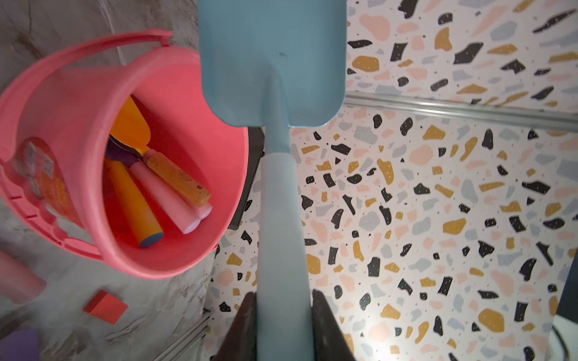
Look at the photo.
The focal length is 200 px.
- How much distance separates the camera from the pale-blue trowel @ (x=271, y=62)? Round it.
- 11 cm
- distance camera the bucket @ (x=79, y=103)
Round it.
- 14 cm
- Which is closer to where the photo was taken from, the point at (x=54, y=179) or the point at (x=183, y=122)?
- the point at (x=54, y=179)
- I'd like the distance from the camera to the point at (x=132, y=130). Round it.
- 25 cm
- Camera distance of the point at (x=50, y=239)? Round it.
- 18 cm
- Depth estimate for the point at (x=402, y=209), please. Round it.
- 60 cm
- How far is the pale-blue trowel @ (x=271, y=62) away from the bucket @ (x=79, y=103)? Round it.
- 14 cm
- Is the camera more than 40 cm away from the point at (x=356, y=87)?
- yes
